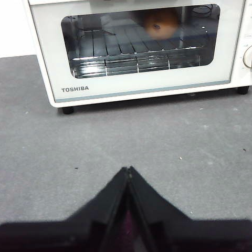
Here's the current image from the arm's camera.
> Checking: how far is the oven at column 144, row 86 from my camera right now in cm? A rough figure will do.
39
> Checking: how far is the worktop at column 34, row 158 from my camera right now in cm? A rough figure will do.
33
> Checking: how far is point column 111, row 107 from my camera right now in cm? A rough figure will do.
43
> Checking: how far is point column 247, row 38 from my camera right now in cm? A rough figure will do.
36
